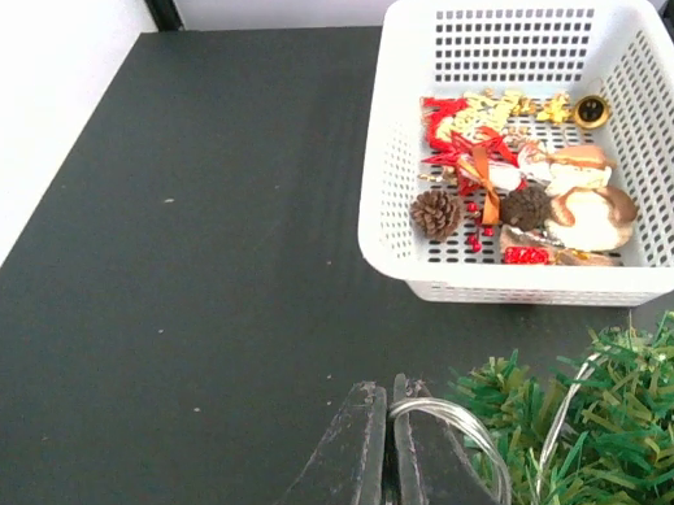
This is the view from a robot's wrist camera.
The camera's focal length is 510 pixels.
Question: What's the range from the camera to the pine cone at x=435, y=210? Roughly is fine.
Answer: 17 in

